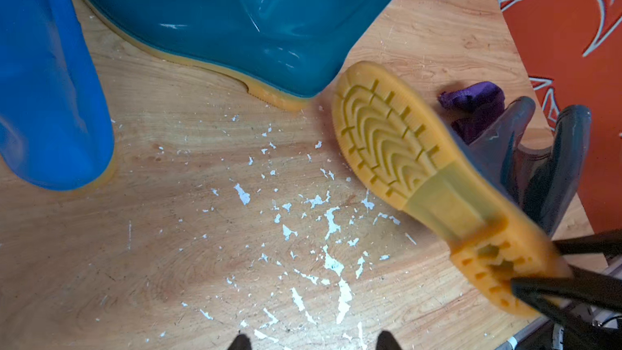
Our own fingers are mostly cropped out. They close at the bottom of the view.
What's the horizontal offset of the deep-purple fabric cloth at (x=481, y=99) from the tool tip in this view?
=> 25.5 cm to the right
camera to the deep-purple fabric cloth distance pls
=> around 40.9 cm
